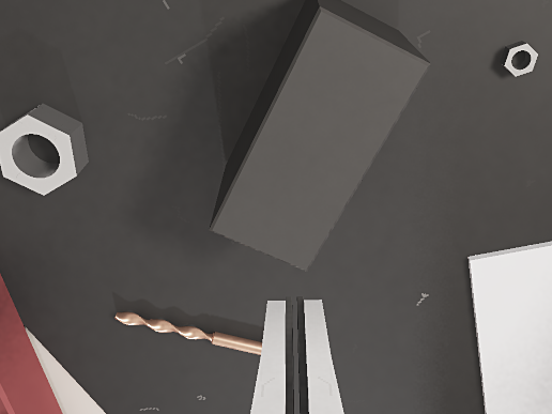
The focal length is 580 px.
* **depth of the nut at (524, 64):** 19 centimetres
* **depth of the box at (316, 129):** 15 centimetres
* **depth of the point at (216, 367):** 26 centimetres
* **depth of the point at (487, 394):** 26 centimetres
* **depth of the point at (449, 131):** 21 centimetres
